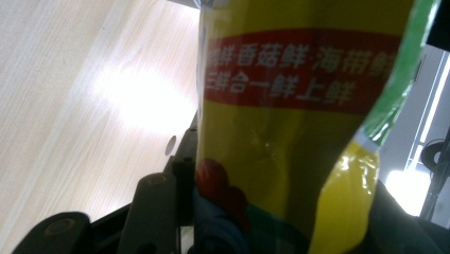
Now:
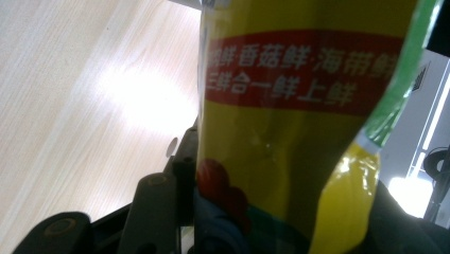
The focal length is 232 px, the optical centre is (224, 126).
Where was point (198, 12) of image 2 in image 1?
[195, 11]
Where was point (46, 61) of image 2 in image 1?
[44, 62]
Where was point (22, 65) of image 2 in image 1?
[22, 65]
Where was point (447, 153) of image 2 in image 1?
[444, 145]
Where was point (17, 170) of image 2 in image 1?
[19, 170]
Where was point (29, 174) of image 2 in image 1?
[31, 173]
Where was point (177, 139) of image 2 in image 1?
[176, 137]
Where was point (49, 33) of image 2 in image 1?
[46, 34]
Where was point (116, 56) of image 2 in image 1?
[112, 56]
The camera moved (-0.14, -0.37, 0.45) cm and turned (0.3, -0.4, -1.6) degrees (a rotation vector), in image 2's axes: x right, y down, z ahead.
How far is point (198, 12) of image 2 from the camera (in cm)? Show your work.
Match in image 1: (195, 11)
Lens distortion: small
Corrected for the turn = (195, 11) rotated by (-0.3, 0.4, 1.6) degrees = (200, 12)
Disparity in x = 200 − 198 = 2 px, too small to triangulate
Depth by eye ≈ 35.8 cm
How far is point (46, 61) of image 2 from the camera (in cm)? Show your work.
Match in image 1: (44, 62)
Lens distortion: small
Corrected for the turn = (44, 62) rotated by (-0.3, 0.4, 1.6) degrees = (49, 59)
Disparity in x = 49 − 46 = 3 px, too small to triangulate
Depth by eye ≈ 16.3 cm
